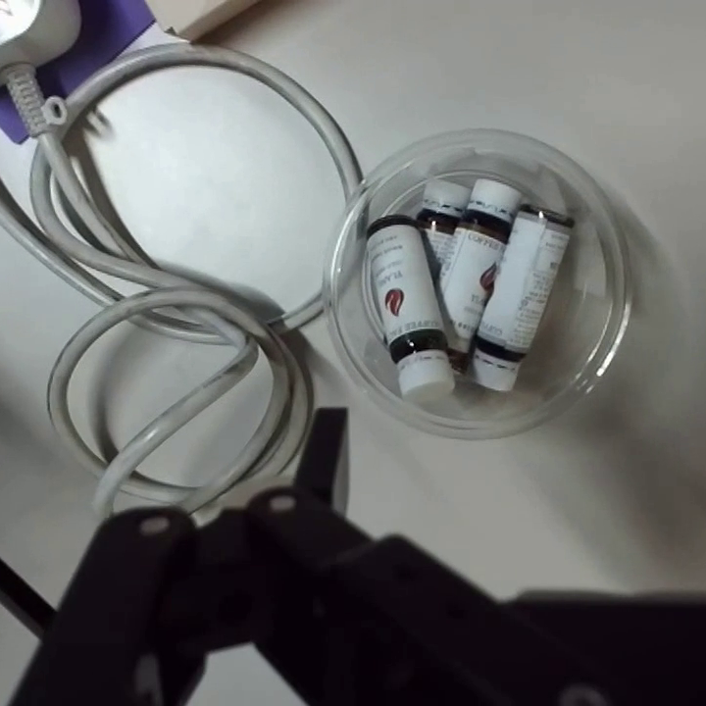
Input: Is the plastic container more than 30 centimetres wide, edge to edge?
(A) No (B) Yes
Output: (A)
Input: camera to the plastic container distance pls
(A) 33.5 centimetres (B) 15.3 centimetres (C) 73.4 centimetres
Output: (A)
